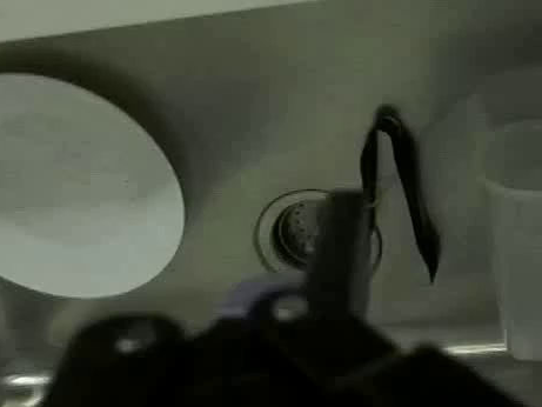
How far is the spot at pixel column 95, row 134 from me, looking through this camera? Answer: 0.750 m from the camera.
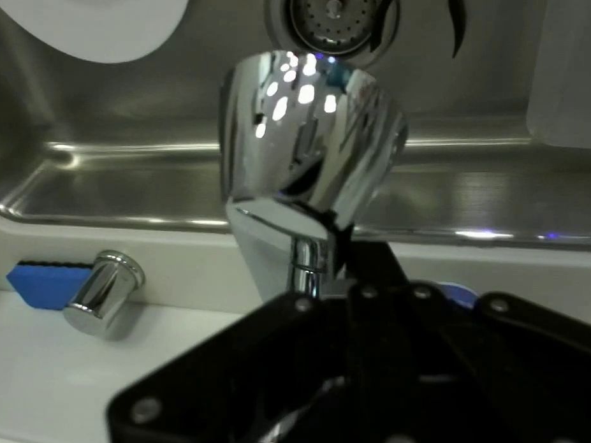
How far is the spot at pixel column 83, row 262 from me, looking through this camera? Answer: 0.457 m from the camera.
